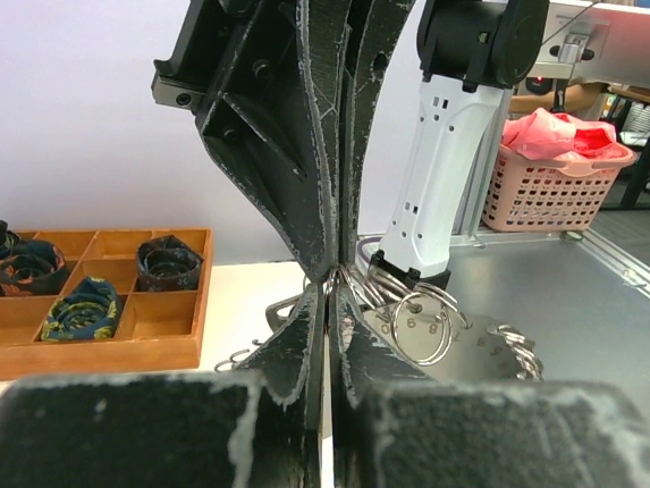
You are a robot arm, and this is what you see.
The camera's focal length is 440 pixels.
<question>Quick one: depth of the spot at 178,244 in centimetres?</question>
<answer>62.7 centimetres</answer>
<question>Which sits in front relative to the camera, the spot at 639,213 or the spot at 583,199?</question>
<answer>the spot at 583,199</answer>
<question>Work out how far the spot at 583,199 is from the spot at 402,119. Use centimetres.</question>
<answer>40.7 centimetres</answer>
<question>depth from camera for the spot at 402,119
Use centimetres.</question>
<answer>74.1 centimetres</answer>
